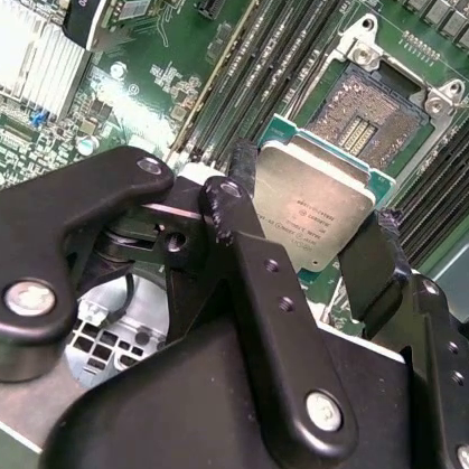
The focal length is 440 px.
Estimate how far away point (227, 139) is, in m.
0.235
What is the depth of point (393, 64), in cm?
21.7
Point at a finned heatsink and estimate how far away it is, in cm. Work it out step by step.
Location: (28, 63)
Endpoints: (12, 98), (45, 19)
Span in pixels = √((45 - 12)² + (98 - 19)²) = 86 px
True span ≈ 4.3 cm
Distance = focal length · true span / span in pixels = 440 · 4.3 / 86 = 22.0 cm
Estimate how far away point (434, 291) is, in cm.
12.1
